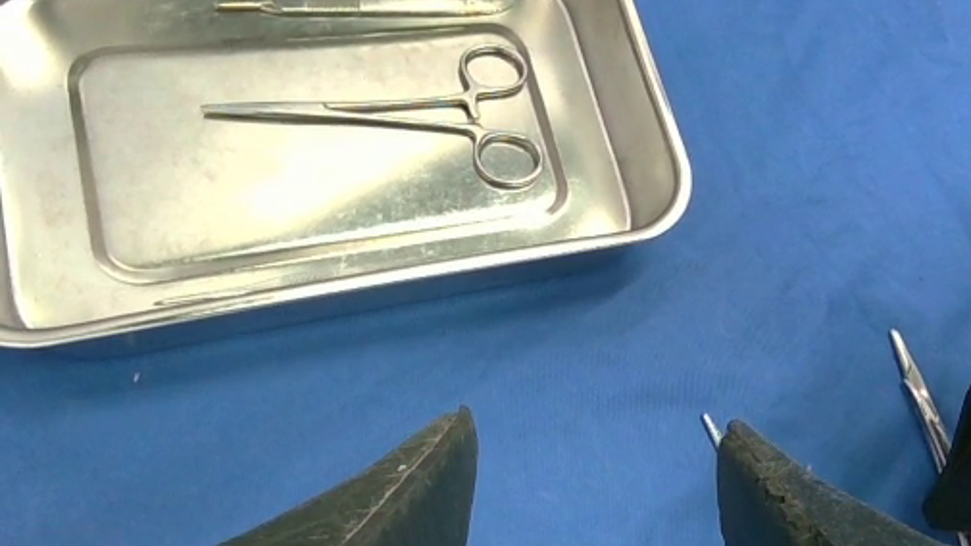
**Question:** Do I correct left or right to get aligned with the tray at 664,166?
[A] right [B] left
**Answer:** [A] right

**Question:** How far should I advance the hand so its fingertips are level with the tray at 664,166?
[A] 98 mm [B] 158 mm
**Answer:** [B] 158 mm

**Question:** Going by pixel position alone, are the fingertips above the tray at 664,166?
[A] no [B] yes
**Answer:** [A] no

